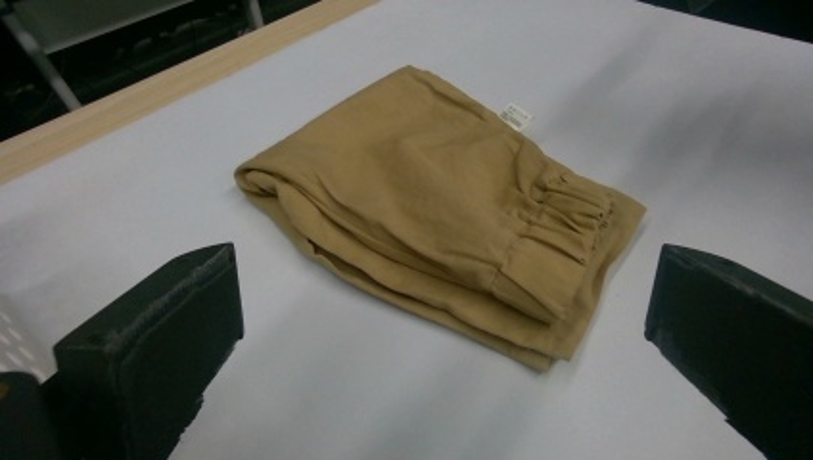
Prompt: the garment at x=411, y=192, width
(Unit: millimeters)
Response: The real-world width of the garment at x=411, y=192 is close to 227 millimeters.

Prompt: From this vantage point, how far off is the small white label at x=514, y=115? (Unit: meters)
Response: Relative to the camera, the small white label at x=514, y=115 sits at a depth of 0.308 meters.

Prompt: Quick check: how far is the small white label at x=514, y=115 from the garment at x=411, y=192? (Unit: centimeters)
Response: The actual distance between the small white label at x=514, y=115 and the garment at x=411, y=192 is close to 11.2 centimeters.

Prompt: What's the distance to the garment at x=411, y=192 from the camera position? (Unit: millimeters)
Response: The range from the camera to the garment at x=411, y=192 is 255 millimeters.

